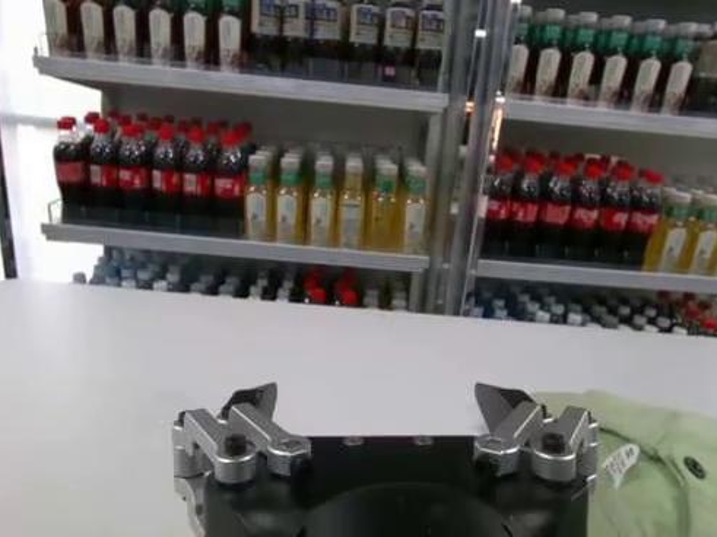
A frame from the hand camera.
the spot at column 412, row 43 camera distance ... 106.1 centimeters
range to the spot at column 314, row 80 ... 103.1 centimeters
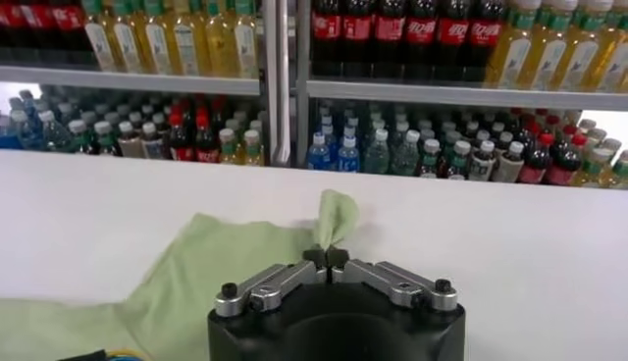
the spot at column 539, row 115 camera distance ... 82.1 centimeters
range to the spot at column 257, row 183 ... 52.7 centimeters
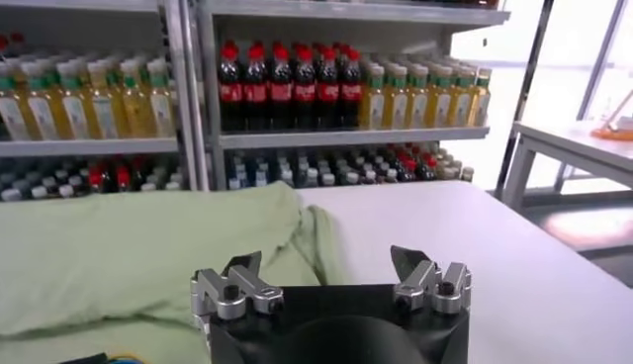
the spot at column 516, row 277 camera distance ... 30.9 centimeters
range to the spot at column 373, row 113 ... 101.6 centimeters
